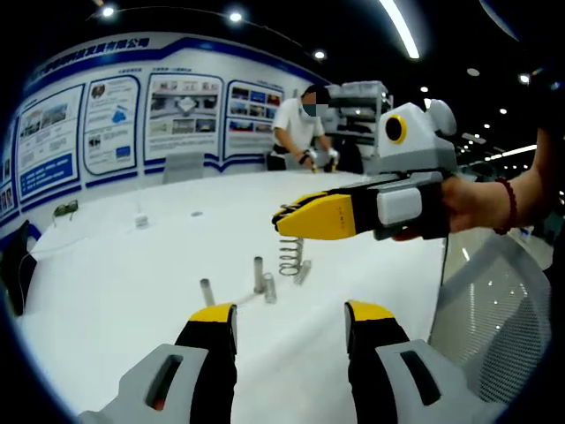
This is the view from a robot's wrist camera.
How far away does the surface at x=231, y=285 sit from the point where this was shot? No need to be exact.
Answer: Depth: 26 centimeters.
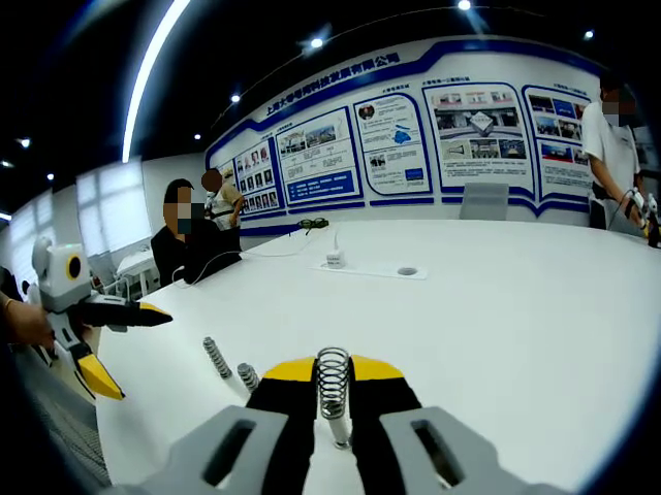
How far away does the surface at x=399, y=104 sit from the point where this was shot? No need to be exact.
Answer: Depth: 168 centimeters.
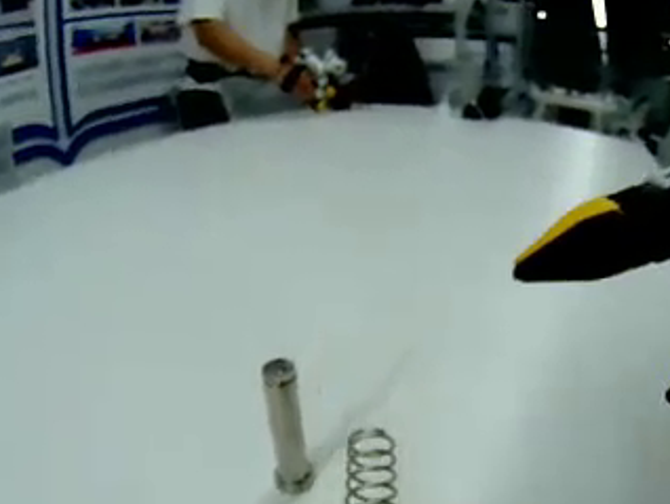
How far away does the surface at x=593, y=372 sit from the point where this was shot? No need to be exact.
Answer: Depth: 22 centimeters.
